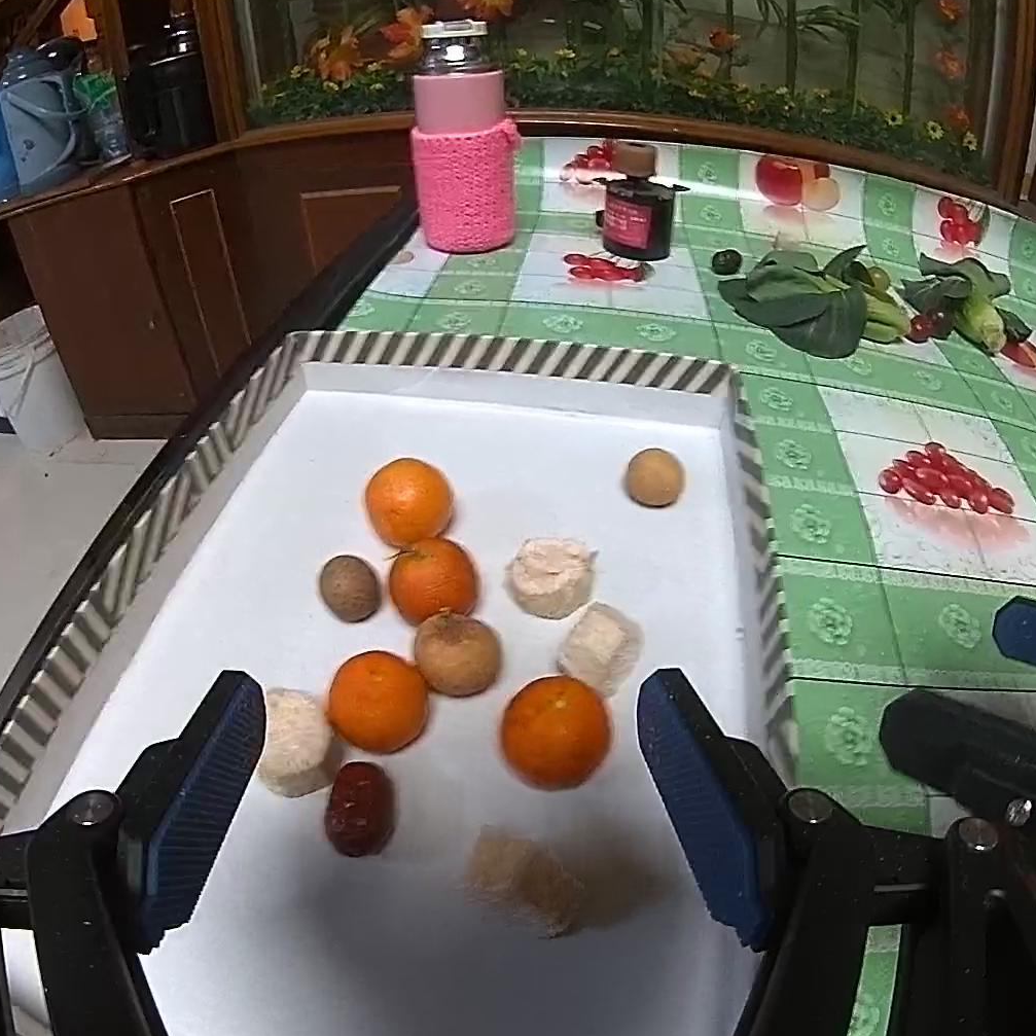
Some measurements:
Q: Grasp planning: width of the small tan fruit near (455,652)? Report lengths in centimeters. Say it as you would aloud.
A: Three centimetres.
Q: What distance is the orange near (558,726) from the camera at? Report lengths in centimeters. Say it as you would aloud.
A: Sixteen centimetres.
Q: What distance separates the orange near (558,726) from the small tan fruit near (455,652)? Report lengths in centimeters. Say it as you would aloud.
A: Four centimetres.
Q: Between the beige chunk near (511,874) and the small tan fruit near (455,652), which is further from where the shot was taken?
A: The small tan fruit.
